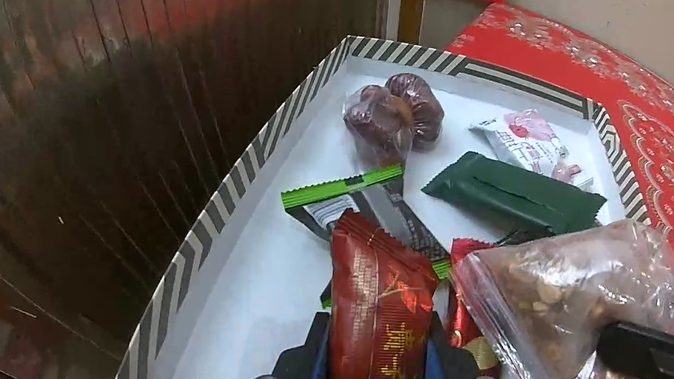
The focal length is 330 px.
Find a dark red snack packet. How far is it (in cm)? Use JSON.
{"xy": [383, 284], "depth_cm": 10.5}
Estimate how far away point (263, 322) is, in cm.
13.7
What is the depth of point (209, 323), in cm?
13.3
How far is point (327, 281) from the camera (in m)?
0.15
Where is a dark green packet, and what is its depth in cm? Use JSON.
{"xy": [508, 195], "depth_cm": 15.7}
